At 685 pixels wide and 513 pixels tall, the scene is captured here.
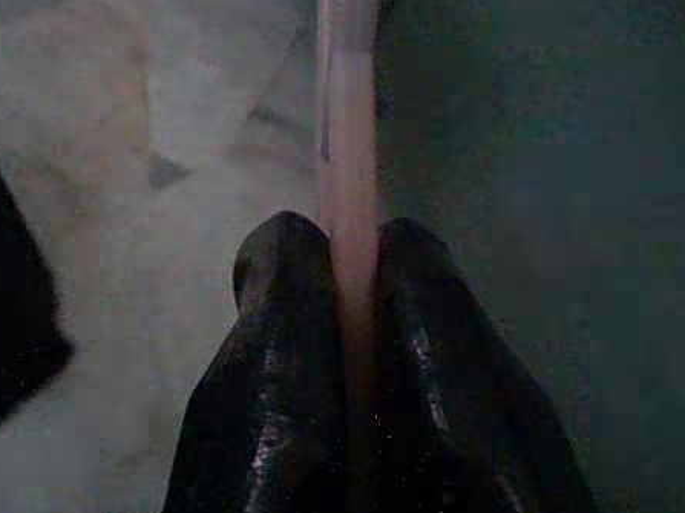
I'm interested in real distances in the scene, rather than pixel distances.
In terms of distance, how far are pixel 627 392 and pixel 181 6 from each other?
2.283ft

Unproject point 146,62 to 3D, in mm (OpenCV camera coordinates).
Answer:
(-250, -247, 744)

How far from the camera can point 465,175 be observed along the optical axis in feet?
1.365

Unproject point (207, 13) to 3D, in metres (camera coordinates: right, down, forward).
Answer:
(-0.182, -0.327, 0.788)

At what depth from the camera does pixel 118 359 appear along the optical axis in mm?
625

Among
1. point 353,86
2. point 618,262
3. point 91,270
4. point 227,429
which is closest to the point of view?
point 227,429

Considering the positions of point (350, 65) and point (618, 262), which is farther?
point (618, 262)

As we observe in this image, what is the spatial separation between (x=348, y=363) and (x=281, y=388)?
1.6 centimetres

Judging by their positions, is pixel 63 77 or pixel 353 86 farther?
pixel 63 77

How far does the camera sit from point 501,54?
37.8 centimetres

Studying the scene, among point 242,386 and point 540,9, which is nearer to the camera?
point 242,386

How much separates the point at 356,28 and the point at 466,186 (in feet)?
1.119

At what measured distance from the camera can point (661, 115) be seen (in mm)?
354

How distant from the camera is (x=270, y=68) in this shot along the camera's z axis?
2.569 feet

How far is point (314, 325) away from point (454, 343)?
0.015 m

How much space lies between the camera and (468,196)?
1.372 feet

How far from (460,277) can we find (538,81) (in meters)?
0.328

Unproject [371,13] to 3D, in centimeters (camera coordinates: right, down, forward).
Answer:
(0.4, -3.5, 8.7)

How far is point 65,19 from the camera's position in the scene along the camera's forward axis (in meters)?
0.738

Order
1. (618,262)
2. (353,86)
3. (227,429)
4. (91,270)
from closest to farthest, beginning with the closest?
(227,429) → (353,86) → (618,262) → (91,270)

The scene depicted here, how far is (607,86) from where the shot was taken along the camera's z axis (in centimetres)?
35.8

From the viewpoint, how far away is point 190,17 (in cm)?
78.0
